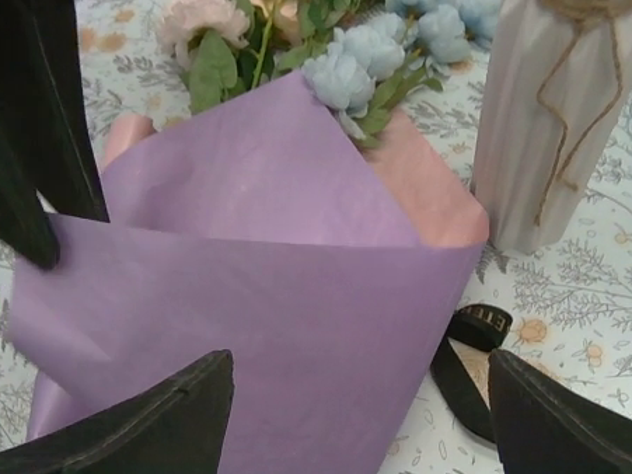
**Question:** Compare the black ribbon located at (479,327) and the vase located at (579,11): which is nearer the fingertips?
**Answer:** the vase

